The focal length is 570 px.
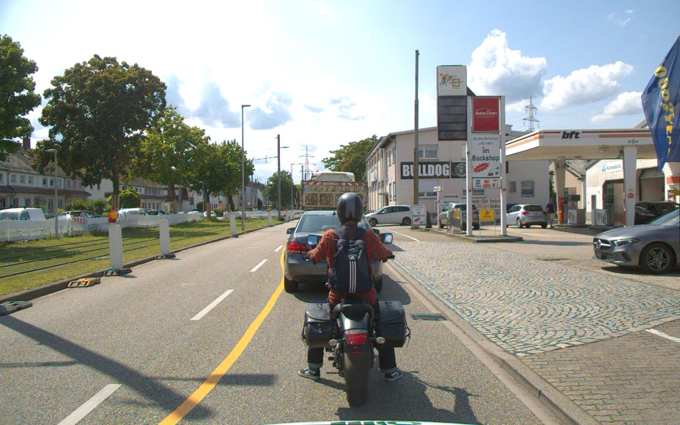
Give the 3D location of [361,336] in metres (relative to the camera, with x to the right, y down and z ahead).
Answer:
(0.12, 0.94, 4.44)

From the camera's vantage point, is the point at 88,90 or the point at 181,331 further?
the point at 88,90

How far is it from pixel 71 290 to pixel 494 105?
19534 mm

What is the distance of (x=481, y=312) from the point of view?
832 centimetres

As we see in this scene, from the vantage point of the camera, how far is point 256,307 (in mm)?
9018

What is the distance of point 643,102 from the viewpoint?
1671 cm

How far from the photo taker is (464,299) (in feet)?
31.2

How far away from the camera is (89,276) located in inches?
516

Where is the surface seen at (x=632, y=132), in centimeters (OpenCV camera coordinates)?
(1437, -364, 2868)

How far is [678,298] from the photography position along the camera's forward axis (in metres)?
8.76

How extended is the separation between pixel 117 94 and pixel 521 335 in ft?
124

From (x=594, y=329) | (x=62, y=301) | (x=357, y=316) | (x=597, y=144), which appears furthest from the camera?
(x=597, y=144)

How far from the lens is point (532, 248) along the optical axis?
65.6ft

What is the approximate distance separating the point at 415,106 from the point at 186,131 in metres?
28.7

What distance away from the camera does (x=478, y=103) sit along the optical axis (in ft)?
84.1

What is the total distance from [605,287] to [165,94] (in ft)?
121

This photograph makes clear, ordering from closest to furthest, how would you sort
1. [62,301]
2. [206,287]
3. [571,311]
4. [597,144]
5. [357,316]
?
[357,316] < [571,311] < [62,301] < [206,287] < [597,144]

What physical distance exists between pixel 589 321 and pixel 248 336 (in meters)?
4.41

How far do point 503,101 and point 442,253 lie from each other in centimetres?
1034

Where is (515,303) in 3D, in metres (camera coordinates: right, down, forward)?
(2.65, 1.40, 8.91)

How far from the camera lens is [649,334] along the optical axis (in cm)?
659

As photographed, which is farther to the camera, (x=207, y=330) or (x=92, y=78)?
(x=92, y=78)

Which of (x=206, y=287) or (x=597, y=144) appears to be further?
(x=597, y=144)
